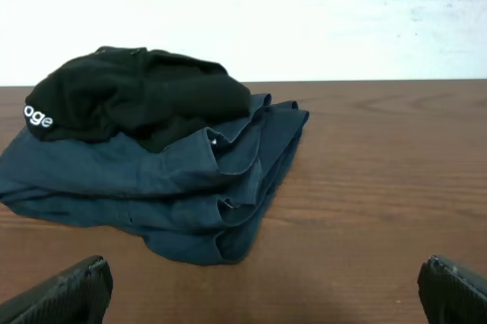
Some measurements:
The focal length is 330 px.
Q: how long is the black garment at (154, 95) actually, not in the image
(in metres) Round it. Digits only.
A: 0.20
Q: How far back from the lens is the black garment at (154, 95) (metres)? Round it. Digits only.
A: 0.30
